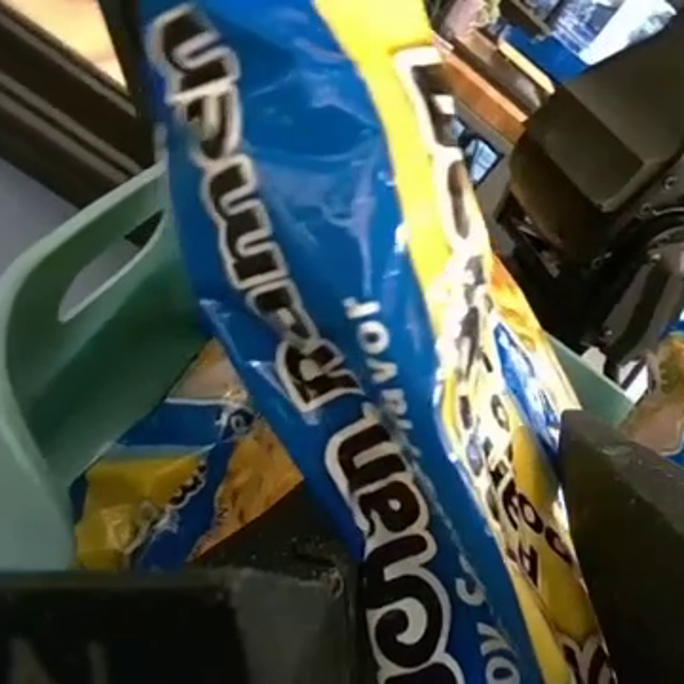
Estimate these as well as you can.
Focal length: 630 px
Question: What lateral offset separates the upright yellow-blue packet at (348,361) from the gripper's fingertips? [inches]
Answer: 0.8 in to the left.

